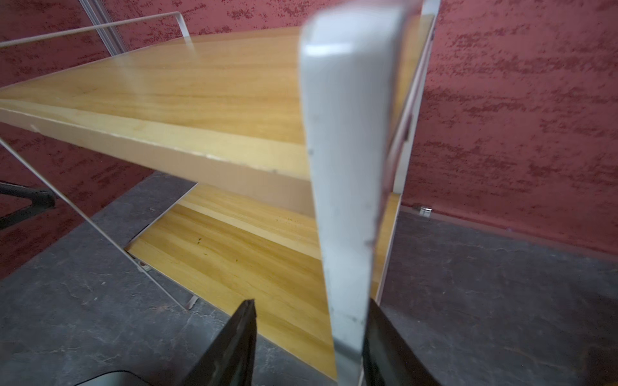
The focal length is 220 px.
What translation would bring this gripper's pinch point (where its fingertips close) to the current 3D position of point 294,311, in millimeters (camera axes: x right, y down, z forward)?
(-10, 50, 97)

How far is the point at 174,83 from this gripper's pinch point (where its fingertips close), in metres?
0.124

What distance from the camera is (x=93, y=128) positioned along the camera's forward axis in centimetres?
8.1

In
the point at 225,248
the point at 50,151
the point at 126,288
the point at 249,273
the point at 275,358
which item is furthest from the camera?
the point at 50,151

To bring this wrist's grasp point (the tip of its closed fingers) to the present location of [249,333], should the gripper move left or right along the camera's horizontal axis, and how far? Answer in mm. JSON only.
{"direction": "left", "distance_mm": 23}

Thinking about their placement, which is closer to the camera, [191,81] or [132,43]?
[191,81]

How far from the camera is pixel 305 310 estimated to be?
0.628 ft

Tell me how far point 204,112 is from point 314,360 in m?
0.177

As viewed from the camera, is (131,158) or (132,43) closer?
(131,158)

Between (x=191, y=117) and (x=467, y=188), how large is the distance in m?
0.488

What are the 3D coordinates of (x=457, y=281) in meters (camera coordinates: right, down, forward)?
(0.245, 0.139, 0.348)

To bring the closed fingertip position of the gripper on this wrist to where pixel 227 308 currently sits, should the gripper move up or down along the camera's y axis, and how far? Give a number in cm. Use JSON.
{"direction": "down", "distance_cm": 5.2}

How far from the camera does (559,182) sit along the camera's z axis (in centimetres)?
34.3

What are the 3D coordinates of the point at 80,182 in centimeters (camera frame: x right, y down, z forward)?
(-61.0, -1.7, 58.7)

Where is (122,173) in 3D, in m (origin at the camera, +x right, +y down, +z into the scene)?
(-0.566, -0.045, 0.671)

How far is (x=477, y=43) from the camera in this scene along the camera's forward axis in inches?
11.29

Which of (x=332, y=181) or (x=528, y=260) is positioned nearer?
(x=332, y=181)

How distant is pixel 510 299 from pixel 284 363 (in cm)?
34.4

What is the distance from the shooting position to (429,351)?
29.0 cm

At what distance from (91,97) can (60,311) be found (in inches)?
19.86

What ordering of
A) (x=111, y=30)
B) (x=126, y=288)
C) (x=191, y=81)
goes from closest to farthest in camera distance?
(x=191, y=81)
(x=126, y=288)
(x=111, y=30)

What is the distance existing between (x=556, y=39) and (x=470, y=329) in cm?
35.7

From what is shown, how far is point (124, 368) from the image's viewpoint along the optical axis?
318 millimetres

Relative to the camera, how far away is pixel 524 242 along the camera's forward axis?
380 mm

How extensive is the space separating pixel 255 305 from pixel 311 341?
0.058 meters

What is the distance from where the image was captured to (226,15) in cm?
41.3

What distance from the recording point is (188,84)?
110 millimetres
